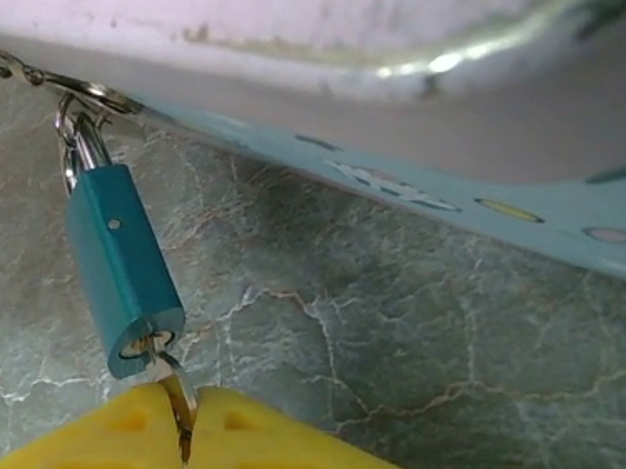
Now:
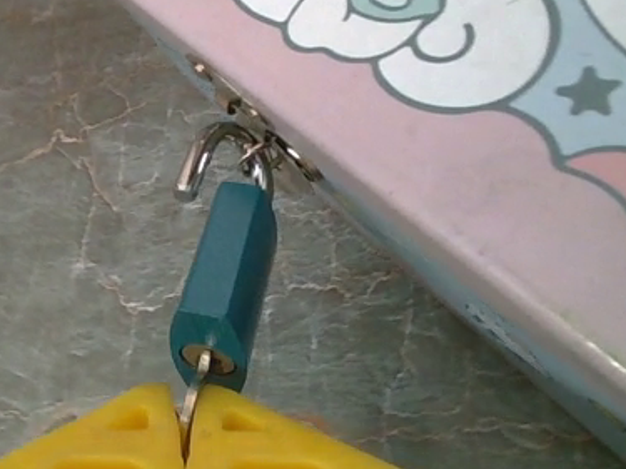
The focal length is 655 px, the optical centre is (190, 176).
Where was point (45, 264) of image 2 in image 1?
out of view
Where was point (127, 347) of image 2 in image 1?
[6, 443]
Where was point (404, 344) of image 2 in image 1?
hidden
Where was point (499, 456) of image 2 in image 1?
out of view
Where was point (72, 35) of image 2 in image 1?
out of view
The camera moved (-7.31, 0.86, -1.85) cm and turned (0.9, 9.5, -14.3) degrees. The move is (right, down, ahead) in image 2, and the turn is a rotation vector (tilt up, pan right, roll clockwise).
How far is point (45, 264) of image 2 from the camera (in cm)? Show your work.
Match in image 1: out of view, so can't triangulate
Depth by eye ≈ 20.2 cm
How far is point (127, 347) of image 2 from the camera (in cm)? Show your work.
Match in image 1: (6, 443)
Lens distortion: small
With the camera's turn undone = (6, 443) rotated by (-0.9, -9.5, 14.3) degrees = (-187, 403)
Shift in x = -187 - 127 = -314 px
Pixels from centre = -187 - 190 = -377 px
Depth = (focal length × move right - pixels from centre × move ahead) / shift = (655 × (-7.31) - (-377) × (-1.85)) / (-314) = (-4788.05 - 697.45) / (-314) = -5485.5 / (-314) = 17.5 cm
